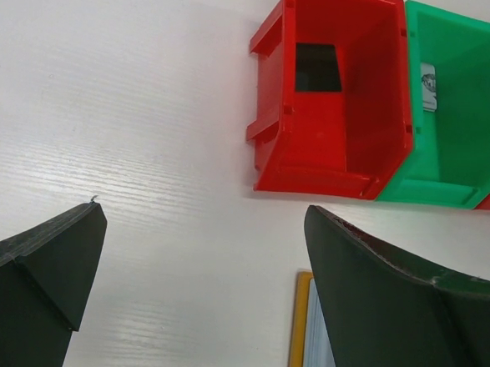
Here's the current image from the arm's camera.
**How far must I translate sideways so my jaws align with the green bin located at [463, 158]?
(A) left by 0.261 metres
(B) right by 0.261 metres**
B

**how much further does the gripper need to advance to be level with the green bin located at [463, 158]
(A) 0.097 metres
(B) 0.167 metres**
B

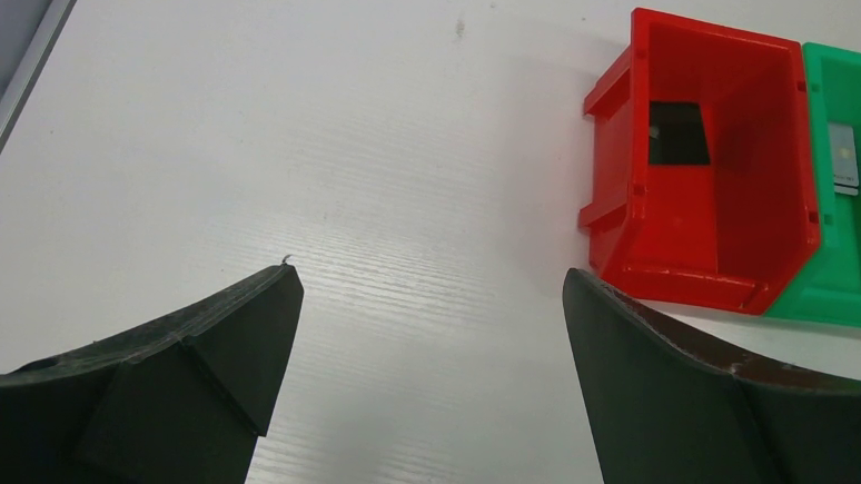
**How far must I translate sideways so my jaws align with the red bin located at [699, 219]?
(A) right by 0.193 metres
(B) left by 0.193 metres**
A

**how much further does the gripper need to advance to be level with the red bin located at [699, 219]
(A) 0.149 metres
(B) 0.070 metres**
A

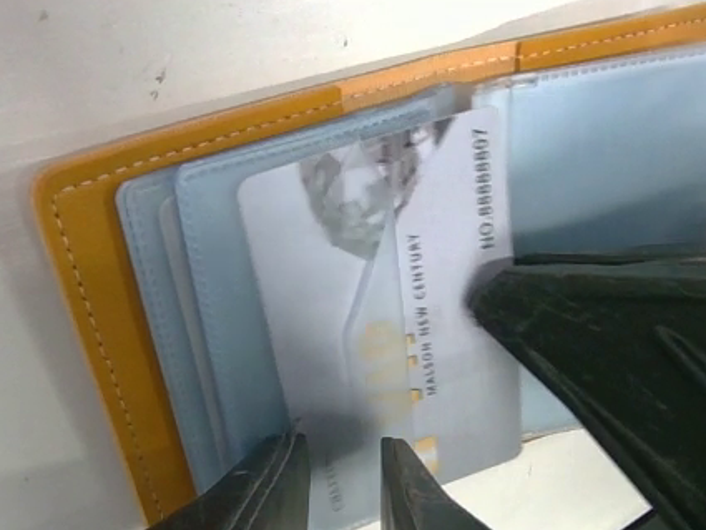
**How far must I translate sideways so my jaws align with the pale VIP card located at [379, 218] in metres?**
Right by 0.008 metres

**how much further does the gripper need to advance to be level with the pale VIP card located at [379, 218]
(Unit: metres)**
0.028 metres

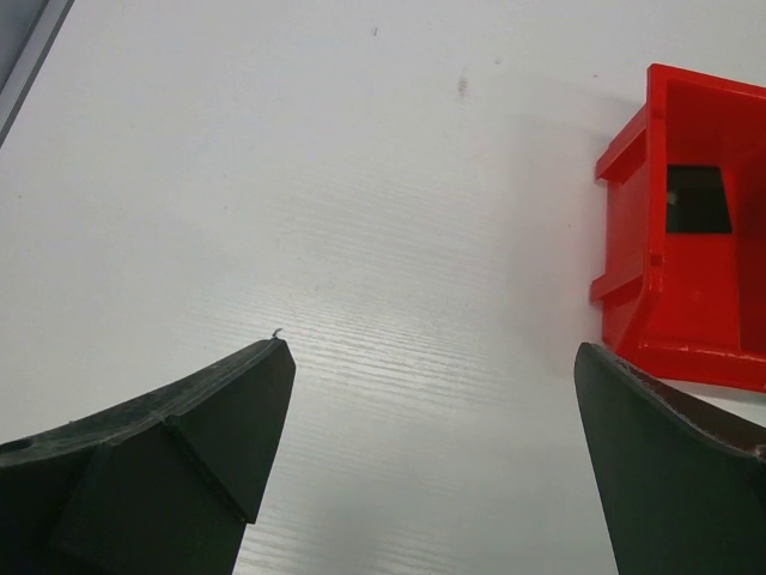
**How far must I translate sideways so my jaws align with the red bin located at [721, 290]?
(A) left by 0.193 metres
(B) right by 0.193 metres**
B

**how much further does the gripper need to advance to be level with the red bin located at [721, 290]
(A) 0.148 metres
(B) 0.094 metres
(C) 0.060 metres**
A

